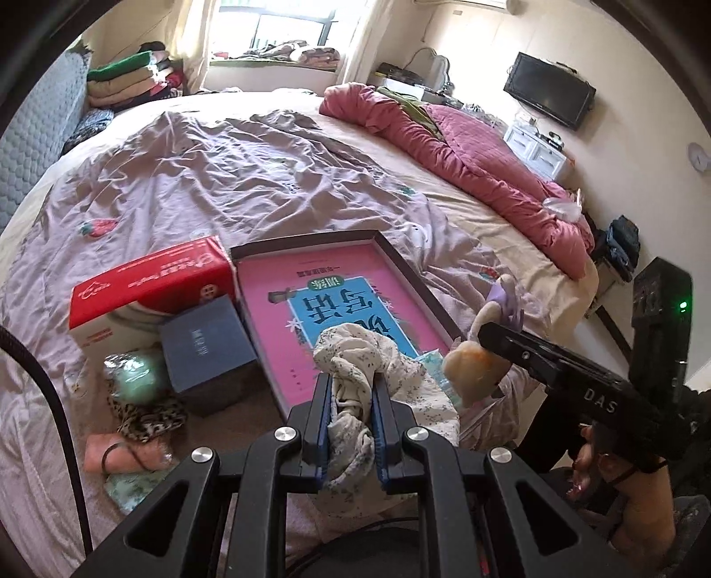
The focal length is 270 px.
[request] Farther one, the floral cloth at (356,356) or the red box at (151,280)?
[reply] The red box
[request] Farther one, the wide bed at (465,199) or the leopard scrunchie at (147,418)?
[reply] The wide bed
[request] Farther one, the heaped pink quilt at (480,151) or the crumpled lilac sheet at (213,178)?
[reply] The heaped pink quilt
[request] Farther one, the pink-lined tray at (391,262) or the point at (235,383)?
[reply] The pink-lined tray at (391,262)
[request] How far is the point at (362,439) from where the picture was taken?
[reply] 9.4 centimetres
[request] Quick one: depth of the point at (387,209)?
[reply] 53.2 centimetres
